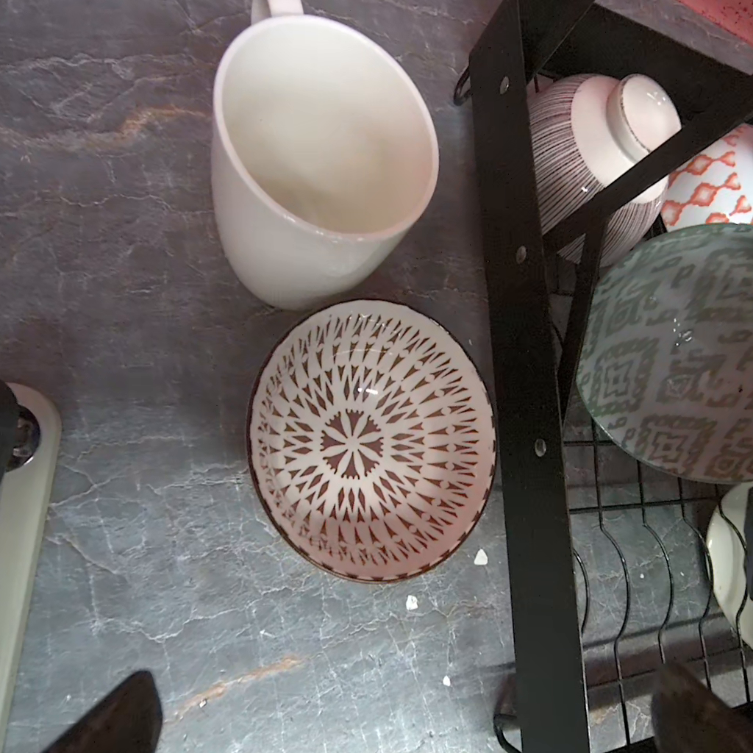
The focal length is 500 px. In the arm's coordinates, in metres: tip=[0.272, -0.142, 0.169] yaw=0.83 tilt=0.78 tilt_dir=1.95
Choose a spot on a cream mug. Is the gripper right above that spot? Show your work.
Cream mug: pixel (326, 159)
Where the gripper would land: (268, 597)
Error right in the image ~ 0.008 m
Error up in the image ~ 0.189 m
Image right, in the arm's axes = (cos(yaw), sin(yaw)) = (cos(0.83), sin(0.83)) = (0.675, 0.738)
Image up, in the arm's axes = (-sin(yaw), cos(yaw)) = (-0.738, 0.675)
Move = error right * image right + error up * image up = 0.008 * (0.675, 0.738) + 0.189 * (-0.738, 0.675) = (-0.134, 0.133) m
Target = tip + move = (0.272, -0.142) + (-0.134, 0.133) = (0.138, -0.009) m
Length of the move = sqrt((-0.134)**2 + 0.133**2) = 0.189 m
Lined up (within 0.02 m)? 0.189 >= 0.02, so no
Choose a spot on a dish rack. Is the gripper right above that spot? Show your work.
Dish rack: pixel (615, 612)
Where the gripper would land: (268, 597)
Error right in the image ~ 0.219 m
Error up in the image ~ -0.020 m
Image right, in the arm's axes = (cos(yaw), sin(yaw)) = (cos(0.83), sin(0.83)) = (0.675, 0.738)
Image up, in the arm's axes = (-sin(yaw), cos(yaw)) = (-0.738, 0.675)
Move = error right * image right + error up * image up = 0.219 * (0.675, 0.738) + (-0.020) * (-0.738, 0.675) = (0.163, 0.148) m
Target = tip + move = (0.272, -0.142) + (0.163, 0.148) = (0.435, 0.006) m
Length of the move = sqrt(0.163**2 + 0.148**2) = 0.220 m
Lined up (within 0.02 m)? 0.220 >= 0.02, so no
